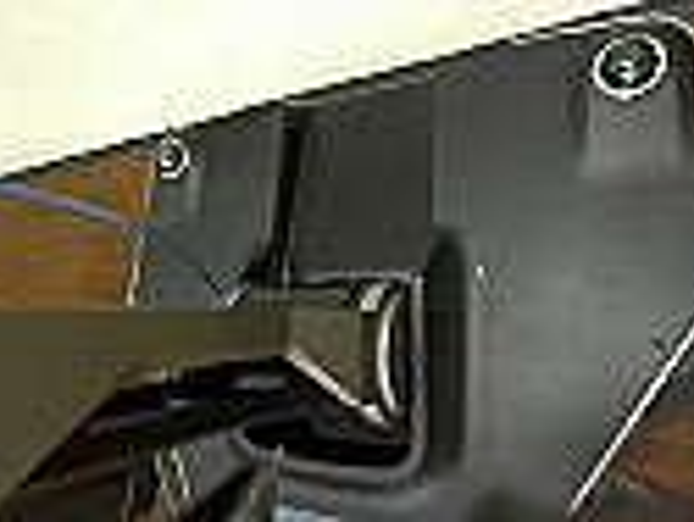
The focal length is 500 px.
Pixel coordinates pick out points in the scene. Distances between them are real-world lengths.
Q: Calculate the distance from point x=285, y=247 to point x=413, y=124.
A: 20.1 cm
Q: Give me the range from the camera to point x=113, y=463.
A: 21.4 cm
Q: What's the distance to point x=413, y=124 from the camera position?
A: 55.7 cm
Q: distance camera point x=285, y=247
A: 58.7 cm
Q: What's the distance to point x=230, y=186 from the camera position?
A: 62.5 cm
